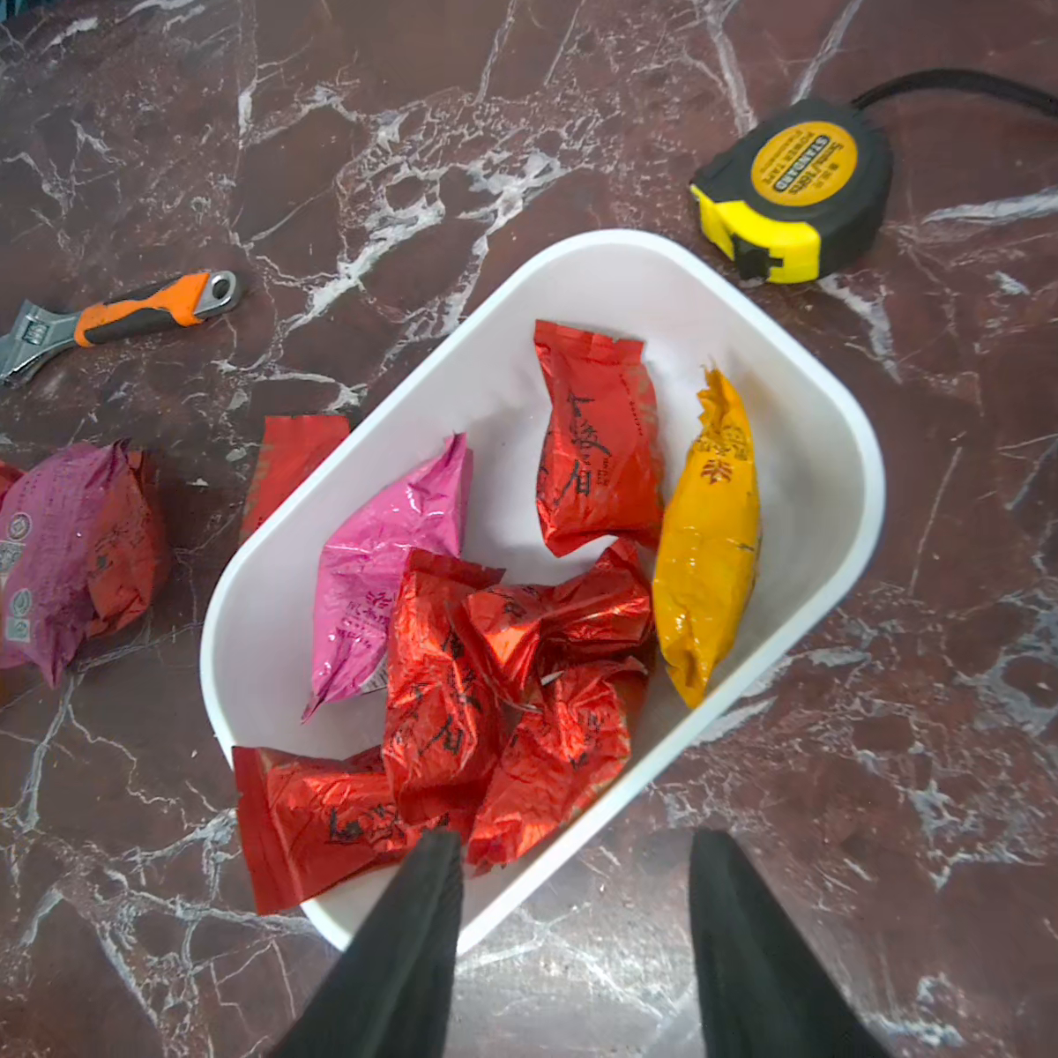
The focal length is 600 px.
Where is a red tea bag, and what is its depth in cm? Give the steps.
Position in the image: (599, 465)
Edges: (597, 335), (600, 535)
Size in the image = sqrt((600 - 597)**2 + (535 - 335)**2) = 200 px
True size ~ 8.5 cm
Depth = focal length * true size / size in the image = 600 * 8.5 / 200 = 25.5 cm
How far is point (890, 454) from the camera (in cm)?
24.9
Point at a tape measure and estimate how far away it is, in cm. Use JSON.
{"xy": [793, 192], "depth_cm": 24.7}
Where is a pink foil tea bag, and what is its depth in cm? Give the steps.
Position in the image: (418, 512)
Edges: (312, 687), (460, 433)
Size in the image = sqrt((460 - 312)**2 + (687 - 433)**2) = 294 px
True size ~ 10.8 cm
Depth = focal length * true size / size in the image = 600 * 10.8 / 294 = 22.0 cm
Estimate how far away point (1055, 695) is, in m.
0.217
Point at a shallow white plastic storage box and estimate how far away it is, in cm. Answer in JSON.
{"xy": [623, 284], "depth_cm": 24.3}
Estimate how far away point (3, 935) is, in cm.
30.6
